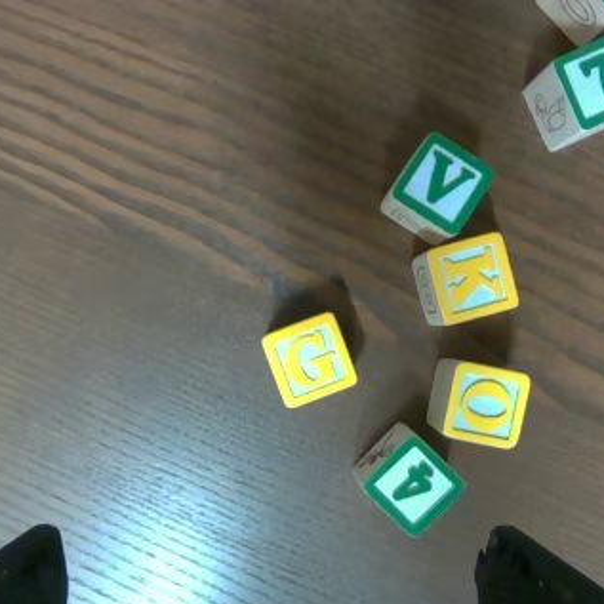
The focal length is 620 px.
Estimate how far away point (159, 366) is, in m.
0.271
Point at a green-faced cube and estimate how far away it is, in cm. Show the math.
Pixel: (412, 484)
Endpoints: (375, 446), (441, 512)
Apparent size = sqrt((441 - 375)**2 + (512 - 446)**2) = 93 px
Physical size ~ 3.6 cm
Depth = focal length * physical size / apparent size = 620 * 3.6 / 93 = 24.0 cm
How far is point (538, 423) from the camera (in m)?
0.268
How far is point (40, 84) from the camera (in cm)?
26.9
